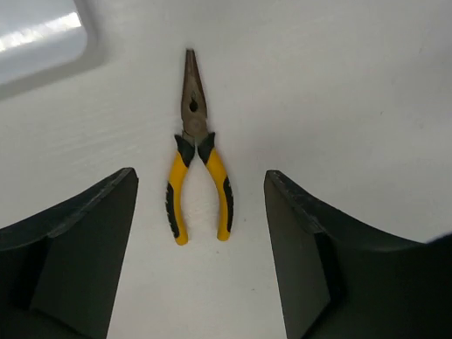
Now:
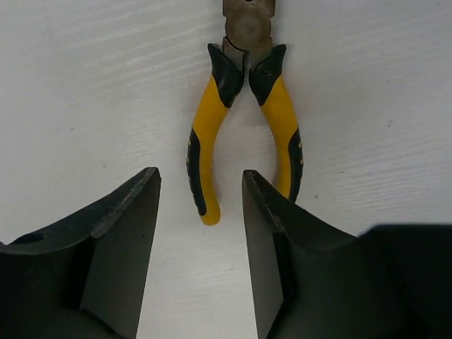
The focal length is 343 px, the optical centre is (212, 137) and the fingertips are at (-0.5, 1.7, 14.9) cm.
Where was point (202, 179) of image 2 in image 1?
[175, 212]
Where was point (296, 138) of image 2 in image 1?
[227, 181]
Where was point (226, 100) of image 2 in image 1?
[186, 163]
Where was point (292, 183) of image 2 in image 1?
[228, 210]
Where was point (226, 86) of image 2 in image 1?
[186, 154]
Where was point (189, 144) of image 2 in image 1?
[167, 191]
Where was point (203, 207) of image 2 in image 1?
[177, 232]
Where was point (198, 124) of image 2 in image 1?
[171, 178]
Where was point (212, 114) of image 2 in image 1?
[179, 172]
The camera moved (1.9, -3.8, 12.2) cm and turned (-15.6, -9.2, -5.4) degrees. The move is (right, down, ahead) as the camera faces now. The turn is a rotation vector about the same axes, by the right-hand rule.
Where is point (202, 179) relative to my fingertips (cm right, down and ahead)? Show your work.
Same point in image 1: (175, 212)
Lens distortion: small
Corrected for the turn = (175, 212) rotated by (15.6, 9.2, 5.4) degrees = (228, 116)
Disparity in y = 116 - 179 = -63 px
Pixels from centre = 116 - 137 = -21 px
Depth = (focal length * move down - pixels from centre * move ahead) / disparity = (343 * (-3.8) - (-21) * 12.2) / (-63) = (-1303.4 - (-256.2)) / (-63) = -1047.2 / (-63) = 16.6 cm
Right of the camera = (x - centre x) * depth / focal length = (202 - 212) * 16.6 / 343 = -0.5 cm
Down from the camera = (y - centre y) * depth / focal length = (179 - 137) * 16.6 / 343 = 2.0 cm
From the fingertips = (right, down, depth) - fingertips = (-0.5, 2.0, 16.6) - (-0.5, 1.7, 14.9) = (0.0, 0.3, 1.7) cm
Between the fingers? maybe
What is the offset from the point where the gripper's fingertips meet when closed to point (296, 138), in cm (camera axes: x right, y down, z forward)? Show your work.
Same point in image 1: (227, 181)
Lens distortion: small
Corrected for the turn = (227, 181) rotated by (15.6, 9.2, 5.4) degrees = (284, 91)
Disparity in y = 91 - 138 = -47 px
Pixels from centre = 91 - 137 = -46 px
Depth = (focal length * move down - pixels from centre * move ahead) / disparity = (343 * (-3.8) - (-46) * 12.2) / (-47) = (-1303.4 - (-561.2)) / (-47) = -742.2 / (-47) = 15.8 cm
Right of the camera = (x - centre x) * depth / focal length = (296 - 212) * 15.8 / 343 = 3.9 cm
Down from the camera = (y - centre y) * depth / focal length = (138 - 137) * 15.8 / 343 = 0.0 cm
From the fingertips = (right, down, depth) - fingertips = (3.9, 0.0, 15.8) - (-0.5, 1.7, 14.9) = (4.4, -1.7, 0.9) cm
Between the fingers? no
